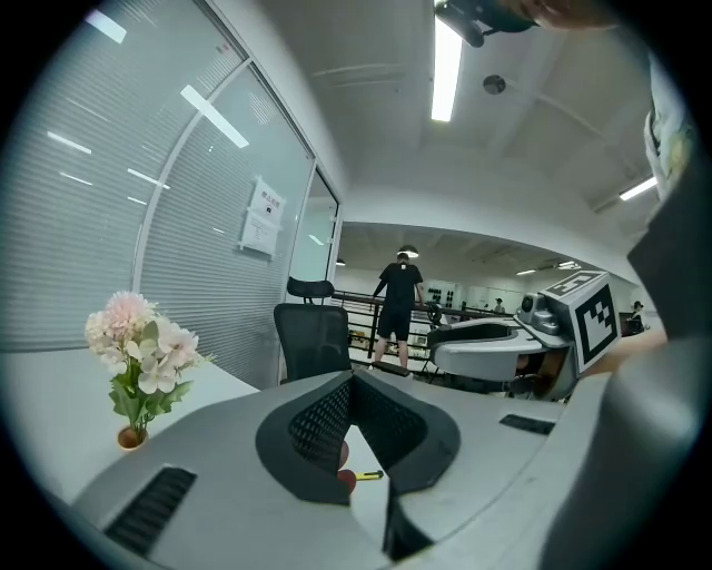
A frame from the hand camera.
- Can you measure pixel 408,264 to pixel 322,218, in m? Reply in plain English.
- Pixel 408,264 and pixel 322,218 are 1.33 m apart.
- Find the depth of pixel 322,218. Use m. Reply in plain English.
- The depth of pixel 322,218 is 2.05 m.
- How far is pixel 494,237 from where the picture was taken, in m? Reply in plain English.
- Pixel 494,237 is at a depth of 2.11 m.
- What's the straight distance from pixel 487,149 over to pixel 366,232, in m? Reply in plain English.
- Measured point to point, pixel 487,149 and pixel 366,232 are 3.45 m apart.
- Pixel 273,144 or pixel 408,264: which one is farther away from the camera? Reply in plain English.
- Between pixel 273,144 and pixel 408,264, the more distant from the lens is pixel 408,264.
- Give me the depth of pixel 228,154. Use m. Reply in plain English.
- Pixel 228,154 appears at a camera distance of 0.66 m.
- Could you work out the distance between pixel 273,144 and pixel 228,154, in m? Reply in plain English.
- The straight-line distance between pixel 273,144 and pixel 228,154 is 0.42 m.
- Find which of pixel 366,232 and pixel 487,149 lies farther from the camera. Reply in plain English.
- Seen from the camera, of pixel 366,232 and pixel 487,149 the further one is pixel 366,232.
